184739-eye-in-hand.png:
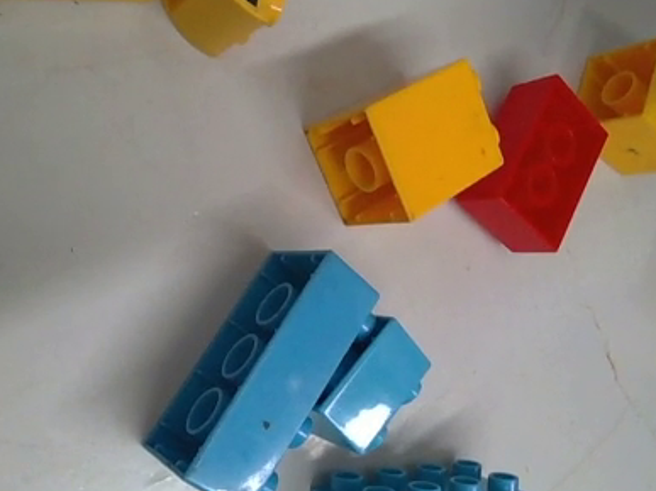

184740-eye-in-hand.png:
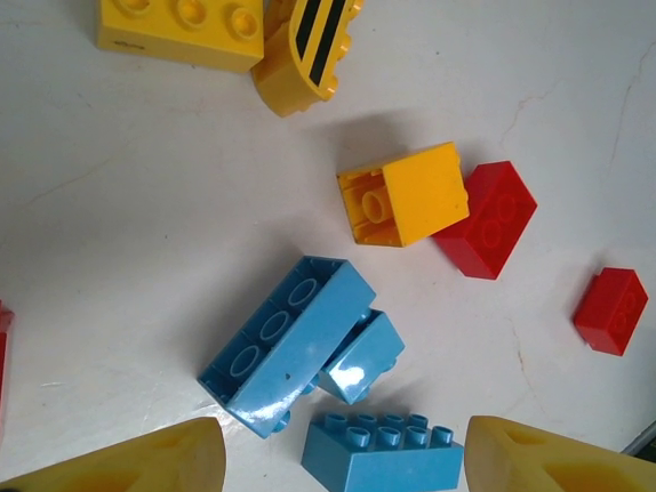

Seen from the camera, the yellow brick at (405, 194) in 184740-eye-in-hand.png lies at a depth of 7 inches.
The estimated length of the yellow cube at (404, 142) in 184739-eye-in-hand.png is 2 inches.
